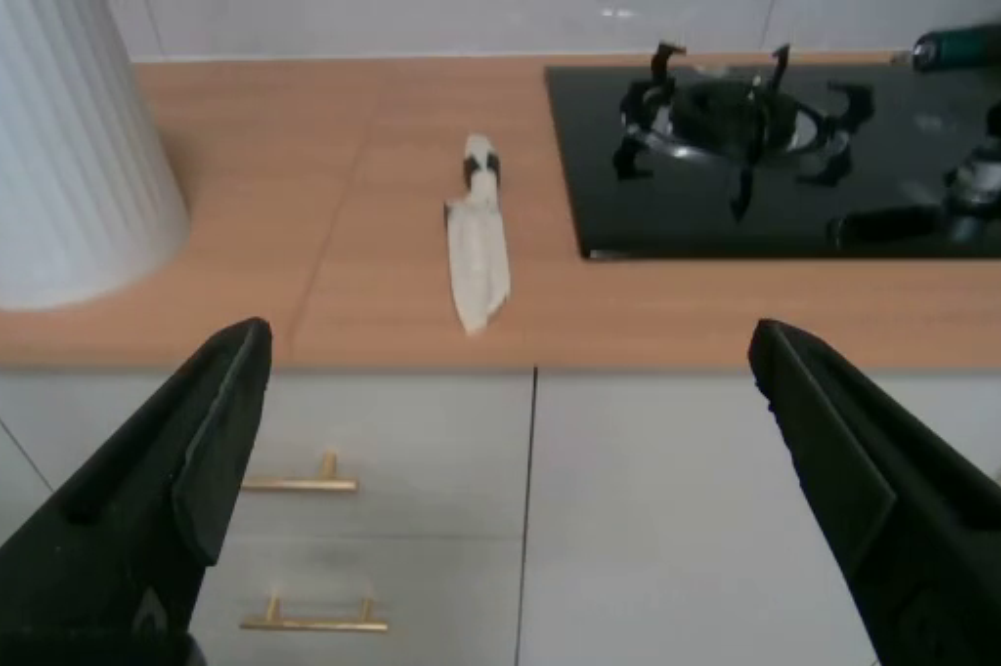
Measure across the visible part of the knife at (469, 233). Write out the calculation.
Physical size ≈ 4.1 cm
Edge pixels: (446, 236), (502, 231)
Size in the image = √((502 − 446)² + (236 − 231)²) = 56 px
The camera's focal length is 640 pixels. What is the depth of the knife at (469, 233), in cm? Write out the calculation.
Distance from the camera = focal length × physical size / size in the image = 640 × 4.1 / 56 = 46.9 cm
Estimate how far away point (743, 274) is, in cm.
42.7
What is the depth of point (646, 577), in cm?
68.1
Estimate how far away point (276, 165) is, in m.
0.558
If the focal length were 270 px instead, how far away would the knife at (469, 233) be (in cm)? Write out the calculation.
Distance from the camera = focal length × physical size / size in the image = 270 × 4.1 / 56 = 19.8 cm
